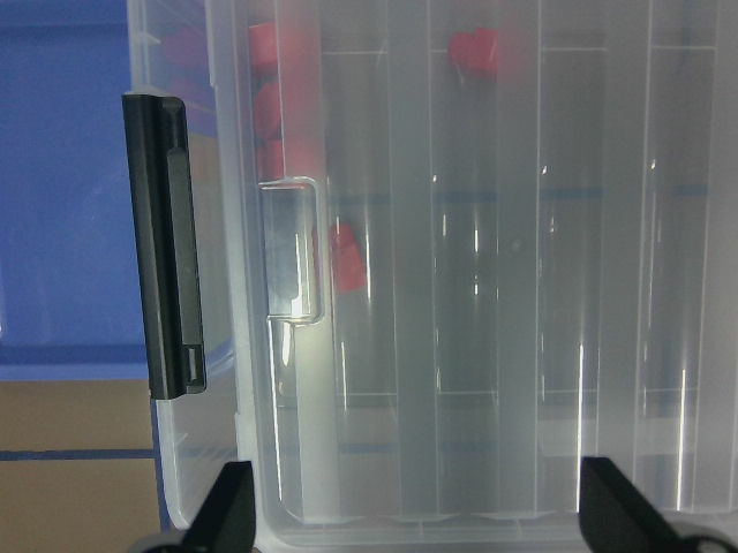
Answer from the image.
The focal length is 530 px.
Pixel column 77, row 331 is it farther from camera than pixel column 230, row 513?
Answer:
Yes
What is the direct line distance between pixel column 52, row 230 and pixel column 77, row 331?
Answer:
Around 9.3 centimetres
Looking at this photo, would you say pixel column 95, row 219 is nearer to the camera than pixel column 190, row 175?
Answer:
No
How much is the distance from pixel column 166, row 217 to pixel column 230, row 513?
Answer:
Around 21.7 centimetres
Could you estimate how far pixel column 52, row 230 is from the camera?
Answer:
Around 47.4 centimetres
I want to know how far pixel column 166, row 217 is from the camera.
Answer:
Around 30.2 centimetres
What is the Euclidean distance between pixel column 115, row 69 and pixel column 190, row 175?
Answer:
Around 21.6 centimetres
